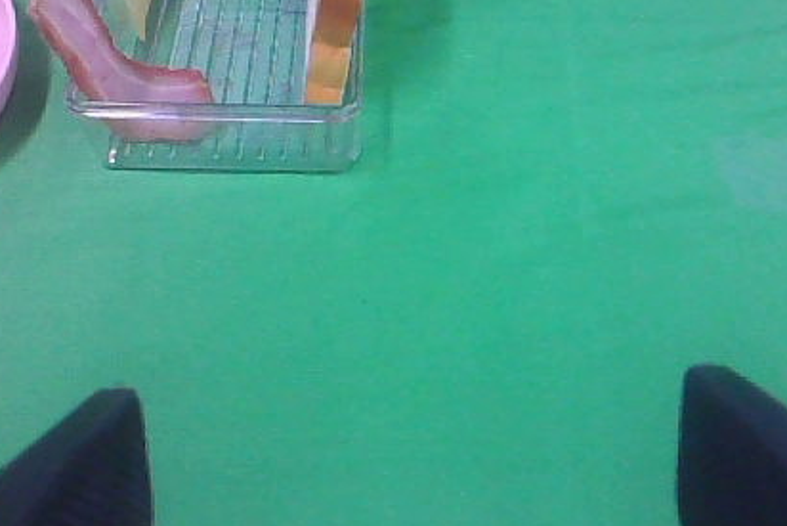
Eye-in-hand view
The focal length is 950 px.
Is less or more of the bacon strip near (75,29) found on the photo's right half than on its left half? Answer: less
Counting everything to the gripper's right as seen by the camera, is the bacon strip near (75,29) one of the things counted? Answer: no
